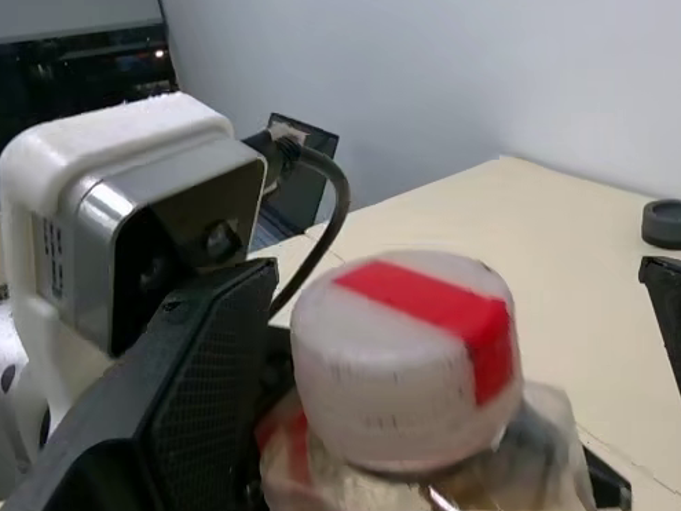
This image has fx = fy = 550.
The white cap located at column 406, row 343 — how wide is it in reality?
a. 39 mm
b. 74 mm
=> a
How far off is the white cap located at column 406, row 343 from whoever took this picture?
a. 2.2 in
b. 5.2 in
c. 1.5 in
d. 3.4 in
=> d
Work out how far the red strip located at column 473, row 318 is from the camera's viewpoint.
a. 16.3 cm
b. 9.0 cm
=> b
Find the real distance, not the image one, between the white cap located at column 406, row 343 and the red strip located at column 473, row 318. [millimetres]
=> 12 mm
